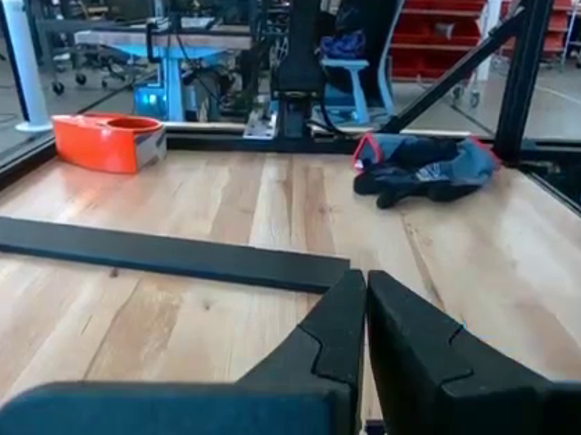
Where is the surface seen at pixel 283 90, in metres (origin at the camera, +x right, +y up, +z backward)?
(-0.009, 0.191, -0.677)

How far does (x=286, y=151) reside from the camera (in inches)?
29.74

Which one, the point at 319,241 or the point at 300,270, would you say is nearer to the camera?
the point at 300,270

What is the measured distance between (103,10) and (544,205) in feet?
11.567

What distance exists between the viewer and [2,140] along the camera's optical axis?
10.375ft

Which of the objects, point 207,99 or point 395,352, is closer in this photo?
point 395,352

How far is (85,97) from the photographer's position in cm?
384.4

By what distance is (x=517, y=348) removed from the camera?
328mm

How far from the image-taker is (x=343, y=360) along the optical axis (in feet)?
0.203

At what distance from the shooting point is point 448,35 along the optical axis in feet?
12.243

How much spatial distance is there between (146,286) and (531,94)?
646mm

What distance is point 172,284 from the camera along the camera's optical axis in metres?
0.408

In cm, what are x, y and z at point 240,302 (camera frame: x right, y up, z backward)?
(-4.1, -7.2, -38.4)

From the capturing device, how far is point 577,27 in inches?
157.52

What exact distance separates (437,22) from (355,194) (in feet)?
12.091

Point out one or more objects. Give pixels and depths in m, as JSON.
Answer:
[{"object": "black bar", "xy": [142, 252], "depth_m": 0.445}]

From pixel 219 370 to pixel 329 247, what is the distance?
194mm
